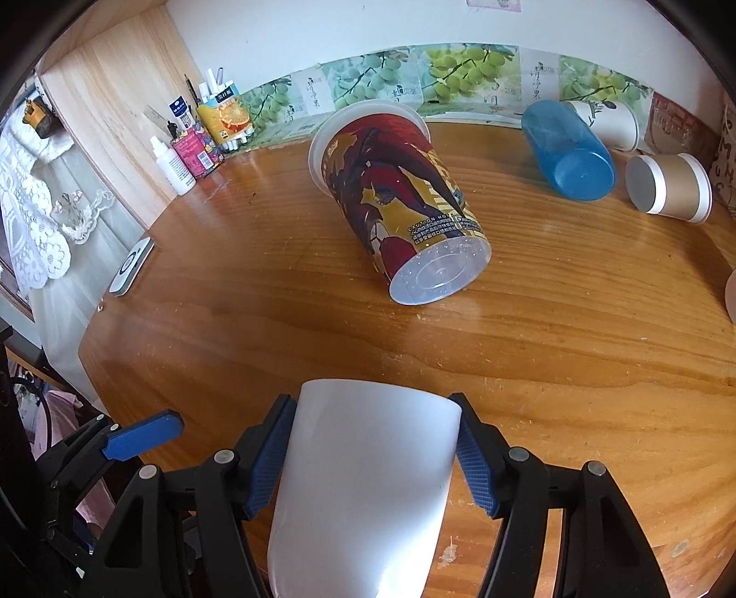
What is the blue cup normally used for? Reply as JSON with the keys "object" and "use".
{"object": "blue cup", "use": "holding drinks"}
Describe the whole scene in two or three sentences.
A black gripper with blue pads holds a plain white cup in front of a wooden tabletop. Several other cups lie on their sides on the table, including a large colourful printed one and a blue one. Small bottles and packets stand at the back left, and lacy white fabric hangs at the left.
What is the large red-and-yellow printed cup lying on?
It is lying on the wooden table.
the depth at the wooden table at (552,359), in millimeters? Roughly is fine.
125
